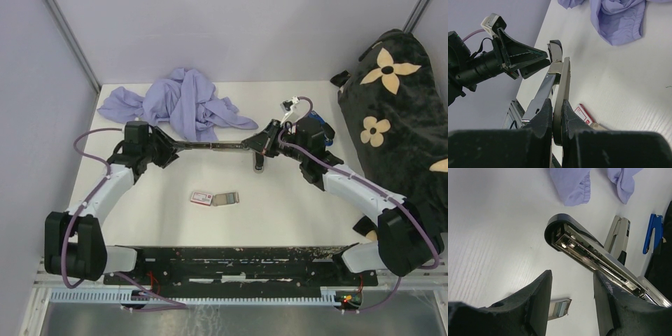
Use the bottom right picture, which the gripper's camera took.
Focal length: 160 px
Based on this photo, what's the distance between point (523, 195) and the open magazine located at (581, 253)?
approximately 140 mm

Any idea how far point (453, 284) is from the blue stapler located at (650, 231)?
approximately 587 mm

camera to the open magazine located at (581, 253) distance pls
approximately 144 mm

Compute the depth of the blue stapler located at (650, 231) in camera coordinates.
approximately 553 mm

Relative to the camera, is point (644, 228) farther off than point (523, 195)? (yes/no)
yes

